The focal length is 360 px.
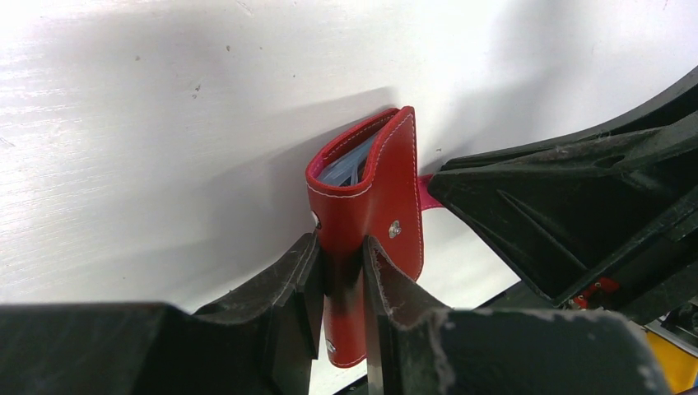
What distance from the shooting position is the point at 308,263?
0.351 feet

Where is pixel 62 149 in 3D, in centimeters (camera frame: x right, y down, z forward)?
(-9.0, -1.6, 10.8)

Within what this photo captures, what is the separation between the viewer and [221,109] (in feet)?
0.423

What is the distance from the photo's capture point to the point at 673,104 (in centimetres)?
14.0

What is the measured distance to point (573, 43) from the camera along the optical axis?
0.748ft

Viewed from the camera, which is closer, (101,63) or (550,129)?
(101,63)

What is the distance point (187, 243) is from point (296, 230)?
4.7 centimetres

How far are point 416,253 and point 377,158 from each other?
0.081 meters

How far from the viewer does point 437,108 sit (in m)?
0.185

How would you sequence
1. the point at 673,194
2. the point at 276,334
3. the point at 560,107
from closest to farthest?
the point at 276,334
the point at 673,194
the point at 560,107

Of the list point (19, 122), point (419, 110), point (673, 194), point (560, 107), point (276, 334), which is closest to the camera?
point (276, 334)

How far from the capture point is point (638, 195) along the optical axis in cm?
13.3

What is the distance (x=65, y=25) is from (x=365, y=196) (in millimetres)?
100

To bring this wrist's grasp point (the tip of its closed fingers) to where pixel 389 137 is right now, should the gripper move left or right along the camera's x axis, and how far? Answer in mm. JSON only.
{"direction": "right", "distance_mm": 19}

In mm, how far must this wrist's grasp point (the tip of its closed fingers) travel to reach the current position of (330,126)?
50

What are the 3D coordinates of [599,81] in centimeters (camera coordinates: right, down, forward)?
(18.2, -8.9, 26.1)

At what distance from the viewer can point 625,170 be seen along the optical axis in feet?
0.417

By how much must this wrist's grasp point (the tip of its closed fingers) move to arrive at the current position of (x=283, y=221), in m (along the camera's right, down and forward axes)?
(-0.027, -0.007, 0.011)

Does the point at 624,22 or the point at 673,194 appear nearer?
the point at 673,194

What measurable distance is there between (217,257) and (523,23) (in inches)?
7.88

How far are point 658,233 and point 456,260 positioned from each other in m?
0.129

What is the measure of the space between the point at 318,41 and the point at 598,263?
0.142 m

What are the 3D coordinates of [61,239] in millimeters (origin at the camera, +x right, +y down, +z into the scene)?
(-97, 13, 117)

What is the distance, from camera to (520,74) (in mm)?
211

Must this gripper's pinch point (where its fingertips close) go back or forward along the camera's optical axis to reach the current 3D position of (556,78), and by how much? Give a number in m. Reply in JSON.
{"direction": "forward", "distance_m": 0.082}

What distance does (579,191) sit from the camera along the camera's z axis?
0.145 meters

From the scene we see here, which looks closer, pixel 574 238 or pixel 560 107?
pixel 574 238
